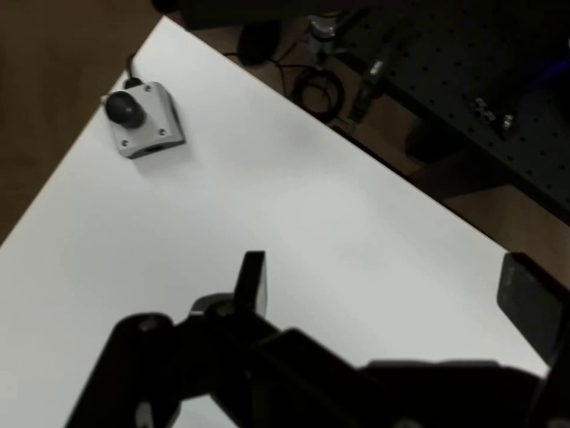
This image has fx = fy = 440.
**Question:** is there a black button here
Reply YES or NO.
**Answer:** YES

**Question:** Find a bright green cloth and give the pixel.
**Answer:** I'd need a view that shows the bright green cloth, and this one doesn't.

